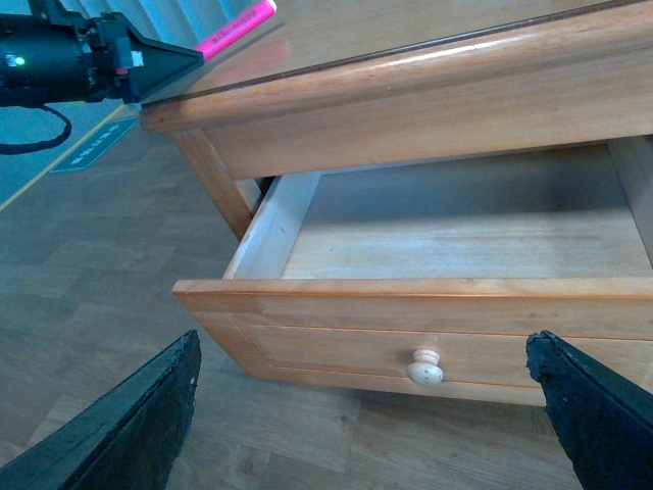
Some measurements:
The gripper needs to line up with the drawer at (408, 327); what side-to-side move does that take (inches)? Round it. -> The left/right displacement of the drawer at (408, 327) relative to the tool tip is 2 in to the right.
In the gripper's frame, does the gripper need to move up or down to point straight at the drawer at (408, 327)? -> To aim directly at the drawer at (408, 327), the end effector must shift, in its own frame, down.
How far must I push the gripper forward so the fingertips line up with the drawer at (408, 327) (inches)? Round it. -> For the fingertips to be even with the drawer at (408, 327), the arm must advance 5 in.
